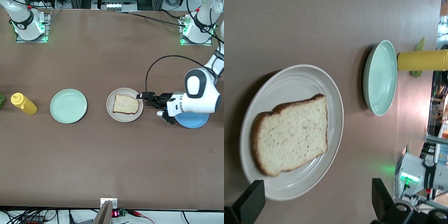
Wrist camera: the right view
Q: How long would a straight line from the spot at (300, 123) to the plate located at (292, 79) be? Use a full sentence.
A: A straight line from the spot at (300, 123) to the plate located at (292, 79) would be 6.5 centimetres long.
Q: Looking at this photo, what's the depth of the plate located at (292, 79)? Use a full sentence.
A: The scene depth at the plate located at (292, 79) is 24.9 centimetres.
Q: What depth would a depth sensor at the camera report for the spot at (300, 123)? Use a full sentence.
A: In this image, the depth of the spot at (300, 123) is roughly 26.7 centimetres.
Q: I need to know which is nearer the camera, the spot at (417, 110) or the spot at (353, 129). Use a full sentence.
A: Out of the spot at (417, 110) and the spot at (353, 129), closest to the camera is the spot at (353, 129).
